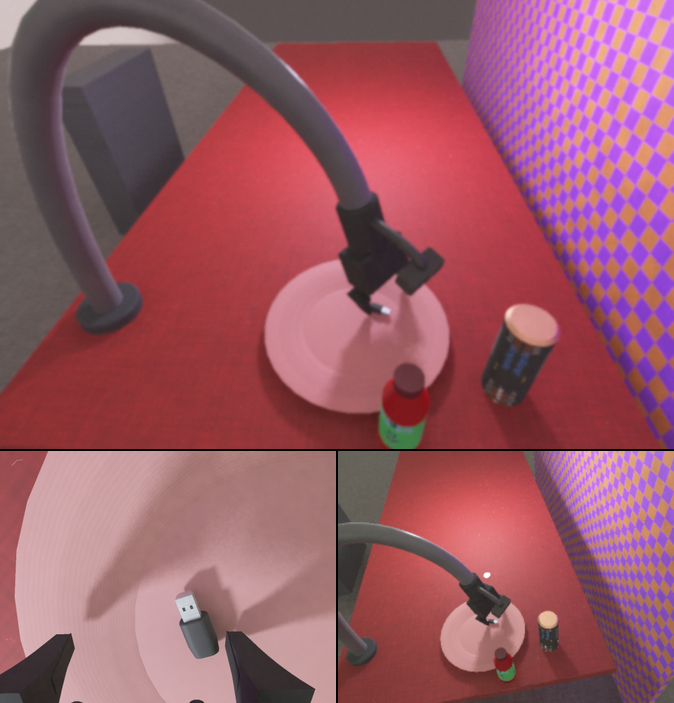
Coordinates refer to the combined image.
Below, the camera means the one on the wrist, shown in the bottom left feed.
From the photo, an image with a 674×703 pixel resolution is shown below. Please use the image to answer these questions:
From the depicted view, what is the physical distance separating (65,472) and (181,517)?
0.051 meters

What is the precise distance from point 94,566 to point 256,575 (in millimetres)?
73

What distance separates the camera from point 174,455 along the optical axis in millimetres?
115

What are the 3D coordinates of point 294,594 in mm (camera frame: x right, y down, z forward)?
(56, 8, 129)

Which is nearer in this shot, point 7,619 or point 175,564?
point 175,564

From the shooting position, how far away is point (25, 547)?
129 mm

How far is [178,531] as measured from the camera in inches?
5.08

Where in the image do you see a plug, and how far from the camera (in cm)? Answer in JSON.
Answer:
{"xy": [196, 627], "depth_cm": 12.9}

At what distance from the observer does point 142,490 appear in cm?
12.1

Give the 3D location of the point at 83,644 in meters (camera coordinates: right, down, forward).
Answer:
(-0.042, 0.034, 0.145)

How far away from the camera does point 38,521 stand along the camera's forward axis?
0.125 meters

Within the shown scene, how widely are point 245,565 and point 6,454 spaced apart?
120mm

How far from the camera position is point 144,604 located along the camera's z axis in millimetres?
142

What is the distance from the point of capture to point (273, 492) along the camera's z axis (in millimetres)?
118

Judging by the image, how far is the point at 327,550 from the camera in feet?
0.400

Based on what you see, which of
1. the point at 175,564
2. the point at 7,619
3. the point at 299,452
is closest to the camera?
the point at 299,452

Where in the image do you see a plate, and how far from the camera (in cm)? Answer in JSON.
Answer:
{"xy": [170, 543], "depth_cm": 13.1}

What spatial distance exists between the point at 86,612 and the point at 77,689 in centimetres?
4.4

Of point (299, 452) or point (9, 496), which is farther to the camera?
point (9, 496)
